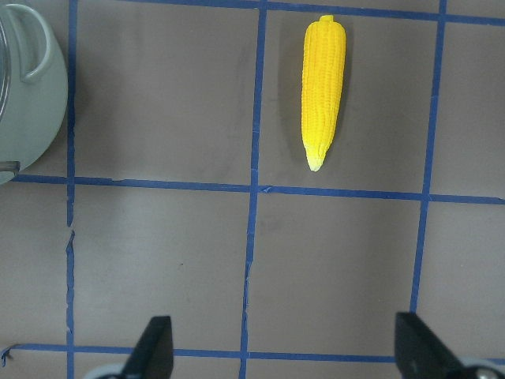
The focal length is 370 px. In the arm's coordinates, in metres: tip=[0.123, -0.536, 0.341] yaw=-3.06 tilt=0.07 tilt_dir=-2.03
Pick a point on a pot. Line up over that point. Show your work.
Pot: pixel (34, 86)
Spot straight below the gripper: (256, 222)
Offset right in the picture: about -0.224 m
Offset up in the picture: about 0.161 m
Picture right, in the arm's axes = (cos(yaw), sin(yaw)) = (cos(-3.06), sin(-3.06)) = (-0.997, -0.082)
Picture up, in the arm's axes = (-sin(yaw), cos(yaw)) = (0.082, -0.997)
Move = offset right * picture right + offset up * picture up = -0.224 * (-0.997, -0.082) + 0.161 * (0.082, -0.997) = (0.237, -0.142) m
New position = tip + move = (0.123, -0.536) + (0.237, -0.142) = (0.360, -0.678) m
Length of the move = sqrt(0.237^2 + (-0.142)^2) = 0.276 m
Lined up before moving (within 0.02 m)? 0.276 >= 0.02, so no
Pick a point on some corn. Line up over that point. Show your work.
Corn: pixel (325, 35)
Spot straight below the gripper: (256, 222)
Offset right in the picture: about 0.087 m
Offset up in the picture: about 0.230 m
Picture right, in the arm's axes = (cos(yaw), sin(yaw)) = (cos(-3.06), sin(-3.06)) = (-0.997, -0.082)
Picture up, in the arm's axes = (-sin(yaw), cos(yaw)) = (0.082, -0.997)
Move = offset right * picture right + offset up * picture up = 0.087 * (-0.997, -0.082) + 0.230 * (0.082, -0.997) = (-0.068, -0.236) m
New position = tip + move = (0.123, -0.536) + (-0.068, -0.236) = (0.055, -0.772) m
Length of the move = sqrt((-0.068)^2 + (-0.236)^2) = 0.246 m
Lined up before moving (within 0.02 m)? 0.246 >= 0.02, so no
